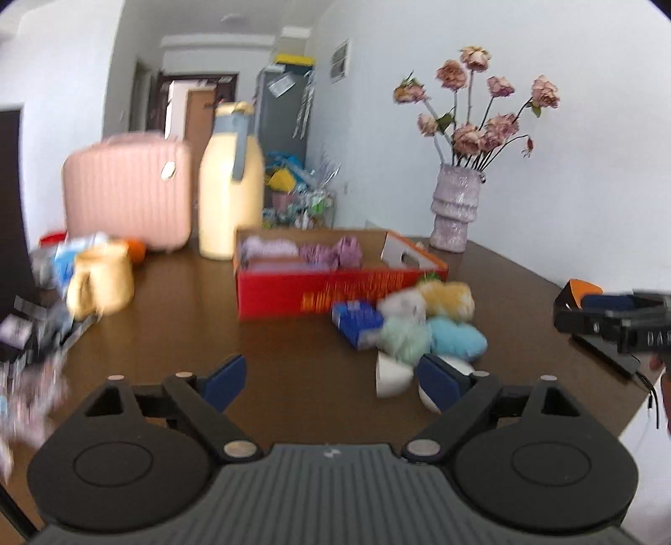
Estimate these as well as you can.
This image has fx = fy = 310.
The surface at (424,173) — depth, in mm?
1297 millimeters

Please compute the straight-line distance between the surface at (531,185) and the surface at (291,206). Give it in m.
2.072 meters

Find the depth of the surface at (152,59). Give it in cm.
279.5 centimeters

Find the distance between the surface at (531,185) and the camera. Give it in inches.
29.7 inches

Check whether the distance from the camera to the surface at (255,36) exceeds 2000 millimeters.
yes

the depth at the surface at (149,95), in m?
3.074 meters

